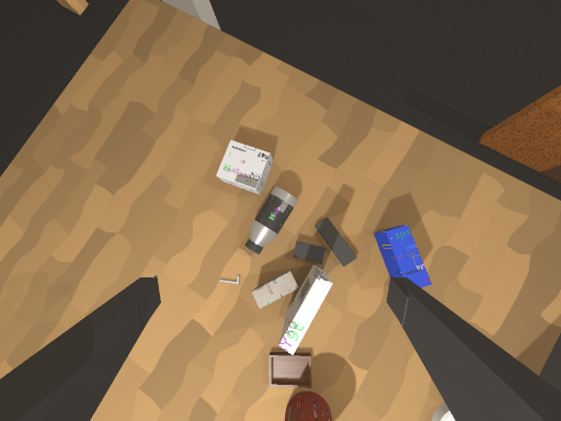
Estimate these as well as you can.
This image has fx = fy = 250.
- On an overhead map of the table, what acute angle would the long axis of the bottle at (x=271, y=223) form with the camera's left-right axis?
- 58°.
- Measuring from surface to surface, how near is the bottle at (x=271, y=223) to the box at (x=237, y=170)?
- 2.1 centimeters.
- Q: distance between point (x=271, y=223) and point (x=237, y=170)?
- 10.8 centimeters.
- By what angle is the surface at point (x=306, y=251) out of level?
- 0°.
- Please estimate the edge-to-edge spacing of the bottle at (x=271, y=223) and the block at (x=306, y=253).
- 3.3 centimeters.
